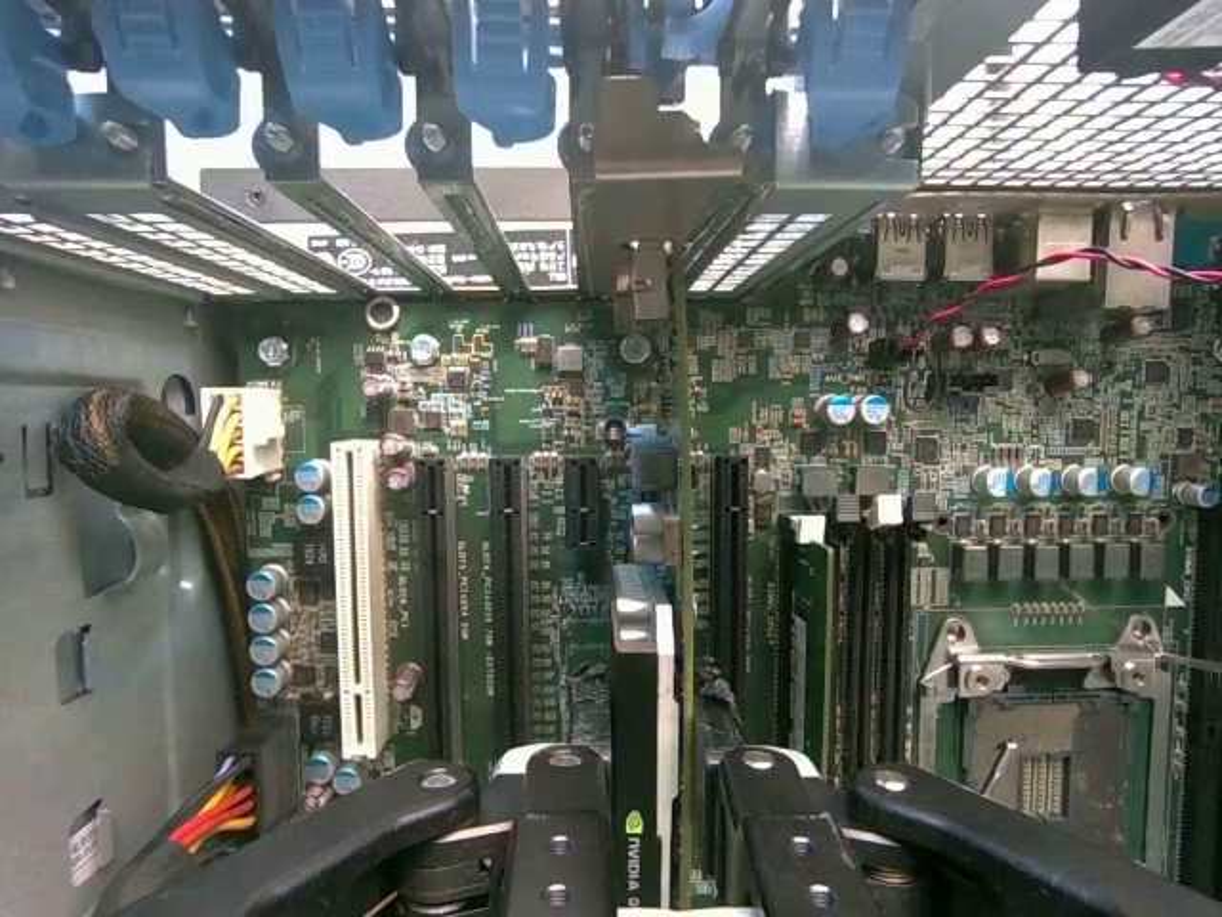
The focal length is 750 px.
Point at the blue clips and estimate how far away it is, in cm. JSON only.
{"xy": [506, 67], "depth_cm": 8.6}
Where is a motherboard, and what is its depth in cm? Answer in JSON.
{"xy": [516, 384], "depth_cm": 20.9}
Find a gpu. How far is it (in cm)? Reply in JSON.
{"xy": [648, 767], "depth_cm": 12.7}
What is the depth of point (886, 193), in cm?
10.4
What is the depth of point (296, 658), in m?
0.211
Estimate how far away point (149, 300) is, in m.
0.178
